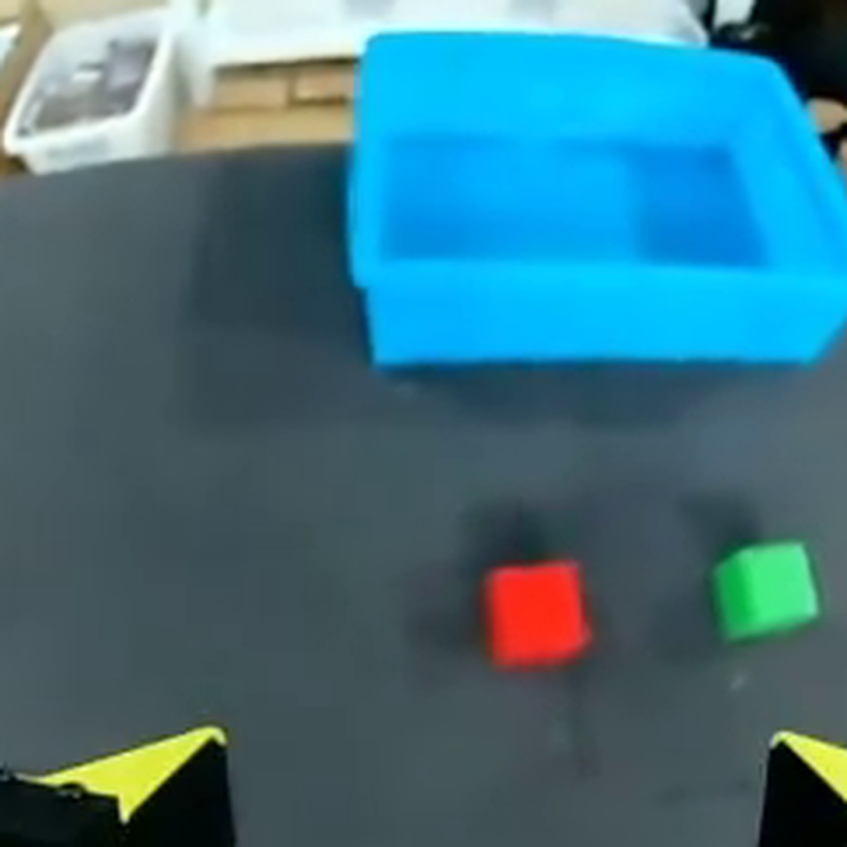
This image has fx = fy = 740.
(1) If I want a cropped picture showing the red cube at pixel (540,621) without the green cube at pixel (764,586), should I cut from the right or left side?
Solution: Right.
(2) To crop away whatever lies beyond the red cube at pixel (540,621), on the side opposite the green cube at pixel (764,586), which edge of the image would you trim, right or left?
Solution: Left.
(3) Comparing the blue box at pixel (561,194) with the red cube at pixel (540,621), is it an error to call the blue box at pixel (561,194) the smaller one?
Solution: Yes.
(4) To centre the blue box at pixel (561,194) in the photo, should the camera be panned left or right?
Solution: Right.
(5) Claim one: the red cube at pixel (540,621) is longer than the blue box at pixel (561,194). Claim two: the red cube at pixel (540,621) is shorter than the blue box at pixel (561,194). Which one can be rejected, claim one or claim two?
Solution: Claim one.
